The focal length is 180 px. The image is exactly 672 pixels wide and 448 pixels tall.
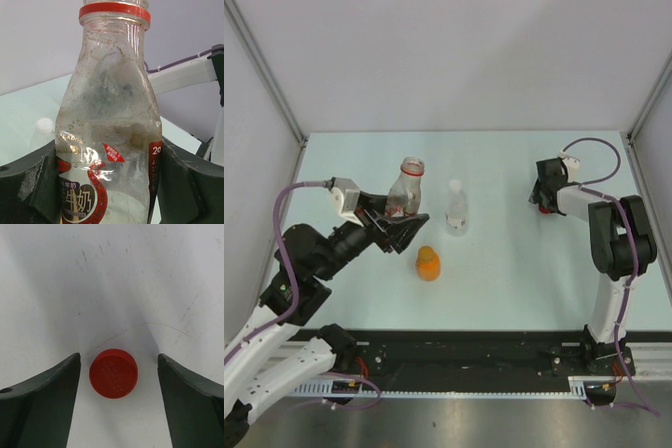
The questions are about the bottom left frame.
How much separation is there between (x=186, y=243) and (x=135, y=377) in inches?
4.36

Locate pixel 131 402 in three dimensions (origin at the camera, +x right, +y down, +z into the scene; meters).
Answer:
(0.017, 0.059, 0.159)

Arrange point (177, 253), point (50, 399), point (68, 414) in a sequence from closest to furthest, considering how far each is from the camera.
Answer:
point (50, 399), point (68, 414), point (177, 253)

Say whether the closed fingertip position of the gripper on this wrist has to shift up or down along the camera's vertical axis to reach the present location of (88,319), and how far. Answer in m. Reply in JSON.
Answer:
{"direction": "up", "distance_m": 0.031}

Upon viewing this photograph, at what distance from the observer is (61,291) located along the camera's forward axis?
0.151 m

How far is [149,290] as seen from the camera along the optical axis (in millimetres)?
145

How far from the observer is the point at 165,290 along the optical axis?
0.471 feet

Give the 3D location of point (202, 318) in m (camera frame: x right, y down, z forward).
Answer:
(0.073, -0.014, 0.144)

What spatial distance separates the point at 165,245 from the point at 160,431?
6.19 inches

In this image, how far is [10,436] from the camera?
6.2 centimetres

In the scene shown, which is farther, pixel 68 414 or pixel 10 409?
pixel 68 414

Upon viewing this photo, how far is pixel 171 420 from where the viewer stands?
10.7cm

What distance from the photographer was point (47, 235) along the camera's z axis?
0.146 m

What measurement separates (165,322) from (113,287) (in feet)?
0.165

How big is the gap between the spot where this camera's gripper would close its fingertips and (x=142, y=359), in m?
0.021

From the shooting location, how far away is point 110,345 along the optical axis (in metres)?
0.153

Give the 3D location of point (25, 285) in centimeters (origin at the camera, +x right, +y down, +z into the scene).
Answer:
(-7.2, -4.1, 15.3)

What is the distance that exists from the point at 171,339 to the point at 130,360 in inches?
1.54

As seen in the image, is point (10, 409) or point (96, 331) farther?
point (96, 331)

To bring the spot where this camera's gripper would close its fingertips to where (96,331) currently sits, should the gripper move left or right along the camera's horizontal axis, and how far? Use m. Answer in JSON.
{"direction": "left", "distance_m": 0.018}

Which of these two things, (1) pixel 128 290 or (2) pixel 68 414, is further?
(1) pixel 128 290

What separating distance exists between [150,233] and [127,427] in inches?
6.48

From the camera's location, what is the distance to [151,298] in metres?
0.145

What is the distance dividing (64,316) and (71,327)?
11 mm

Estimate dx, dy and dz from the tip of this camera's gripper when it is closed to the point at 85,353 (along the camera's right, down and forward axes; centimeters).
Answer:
(-2.8, -0.3, 0.7)

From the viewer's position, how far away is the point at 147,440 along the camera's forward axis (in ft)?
0.533

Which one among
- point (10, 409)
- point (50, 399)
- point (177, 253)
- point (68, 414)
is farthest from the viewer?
point (177, 253)
